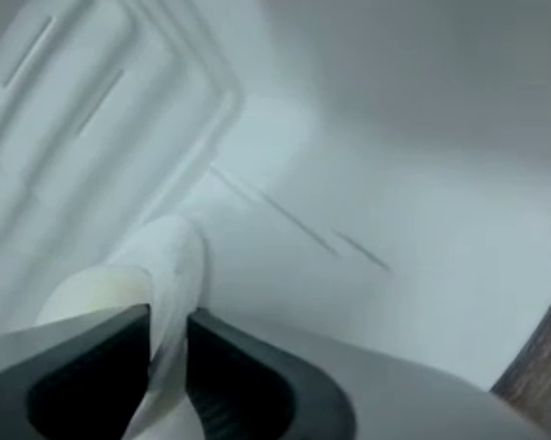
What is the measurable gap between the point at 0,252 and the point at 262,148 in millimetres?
215

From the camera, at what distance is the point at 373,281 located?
0.095m

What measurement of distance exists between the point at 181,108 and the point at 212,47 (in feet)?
0.224

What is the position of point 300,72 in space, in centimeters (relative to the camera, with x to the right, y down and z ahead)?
(1.2, -5.7, 10.8)

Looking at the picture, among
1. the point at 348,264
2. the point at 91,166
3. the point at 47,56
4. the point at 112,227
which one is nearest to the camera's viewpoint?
the point at 348,264

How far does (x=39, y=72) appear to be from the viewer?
12.6 cm

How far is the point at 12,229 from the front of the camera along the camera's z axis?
160 mm

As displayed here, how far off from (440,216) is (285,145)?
0.079 m

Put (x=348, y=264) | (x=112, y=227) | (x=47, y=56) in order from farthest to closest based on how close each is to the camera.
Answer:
(x=112, y=227)
(x=47, y=56)
(x=348, y=264)

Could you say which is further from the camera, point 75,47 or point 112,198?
point 112,198

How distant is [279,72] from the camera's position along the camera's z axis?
0.118 m

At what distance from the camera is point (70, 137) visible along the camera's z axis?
0.156m

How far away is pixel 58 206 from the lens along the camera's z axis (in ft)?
0.566

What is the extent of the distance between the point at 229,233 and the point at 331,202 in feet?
0.173

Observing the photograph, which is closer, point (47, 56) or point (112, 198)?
point (47, 56)

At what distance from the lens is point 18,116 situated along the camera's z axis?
13.1 centimetres

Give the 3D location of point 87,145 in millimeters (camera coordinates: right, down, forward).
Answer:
(-127, -50, 165)

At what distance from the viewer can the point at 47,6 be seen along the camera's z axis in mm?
109

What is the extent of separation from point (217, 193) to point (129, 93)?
95mm

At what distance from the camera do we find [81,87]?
0.146 metres

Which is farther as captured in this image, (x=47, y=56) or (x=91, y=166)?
(x=91, y=166)

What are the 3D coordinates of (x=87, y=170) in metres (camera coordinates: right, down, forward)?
(-0.131, -0.033, 0.173)

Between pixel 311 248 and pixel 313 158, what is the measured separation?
0.040 meters
